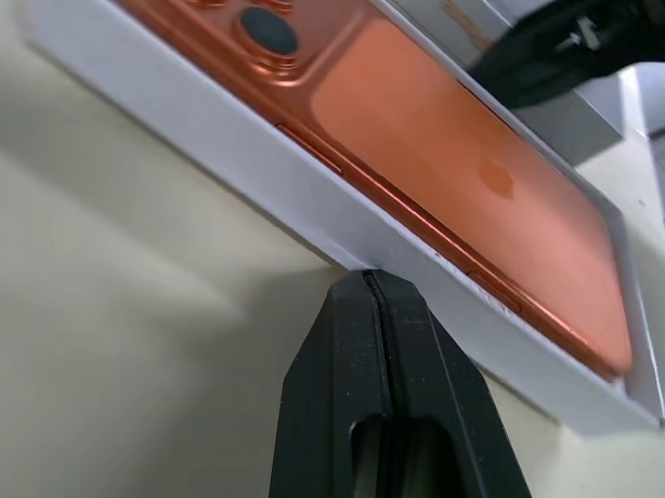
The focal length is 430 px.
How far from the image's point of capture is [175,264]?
0.286ft

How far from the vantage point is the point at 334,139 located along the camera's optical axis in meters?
0.092

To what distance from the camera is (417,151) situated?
4.23 inches

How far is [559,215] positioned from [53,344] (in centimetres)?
14.2

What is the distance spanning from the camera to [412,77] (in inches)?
5.05

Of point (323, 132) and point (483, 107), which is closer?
point (323, 132)

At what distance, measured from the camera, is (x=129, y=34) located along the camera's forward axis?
0.258 ft

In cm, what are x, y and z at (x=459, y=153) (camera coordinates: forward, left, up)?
(12.0, -3.6, 2.7)

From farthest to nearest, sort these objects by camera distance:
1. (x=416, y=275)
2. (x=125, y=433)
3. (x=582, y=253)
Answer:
(x=582, y=253) > (x=416, y=275) > (x=125, y=433)

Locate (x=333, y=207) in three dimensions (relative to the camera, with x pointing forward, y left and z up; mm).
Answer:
(90, 0, 9)

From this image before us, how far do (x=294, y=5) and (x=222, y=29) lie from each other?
0.030 meters

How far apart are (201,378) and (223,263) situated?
0.025 metres

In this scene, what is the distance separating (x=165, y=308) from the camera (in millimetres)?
82

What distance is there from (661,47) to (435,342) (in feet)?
0.486

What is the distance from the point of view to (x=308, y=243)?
105mm

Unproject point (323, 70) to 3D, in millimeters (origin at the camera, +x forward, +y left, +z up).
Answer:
(102, 2, 43)

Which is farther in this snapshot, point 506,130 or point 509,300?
point 506,130

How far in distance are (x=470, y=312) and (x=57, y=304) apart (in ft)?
0.275

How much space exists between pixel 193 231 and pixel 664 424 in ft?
0.400

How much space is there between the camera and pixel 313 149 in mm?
92

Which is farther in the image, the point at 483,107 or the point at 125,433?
the point at 483,107

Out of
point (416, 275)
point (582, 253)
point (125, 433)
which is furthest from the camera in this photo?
point (582, 253)

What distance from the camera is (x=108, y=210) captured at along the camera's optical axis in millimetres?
85
